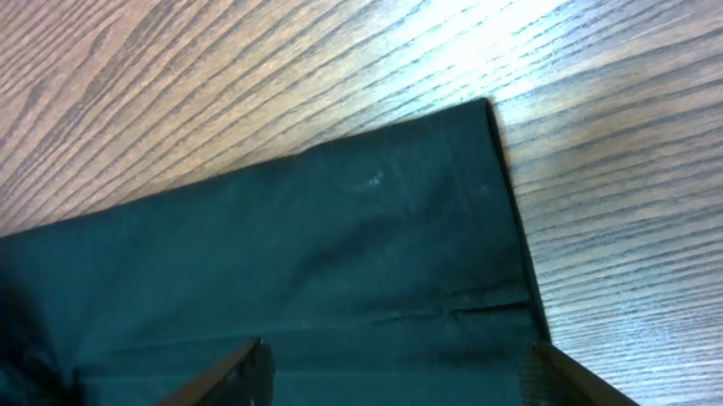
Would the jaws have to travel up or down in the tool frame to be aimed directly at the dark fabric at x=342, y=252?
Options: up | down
down
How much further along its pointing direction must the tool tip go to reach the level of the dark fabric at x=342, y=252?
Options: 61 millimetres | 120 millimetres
120 millimetres
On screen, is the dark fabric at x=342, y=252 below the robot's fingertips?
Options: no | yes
no
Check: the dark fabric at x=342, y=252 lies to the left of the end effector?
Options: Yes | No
Yes
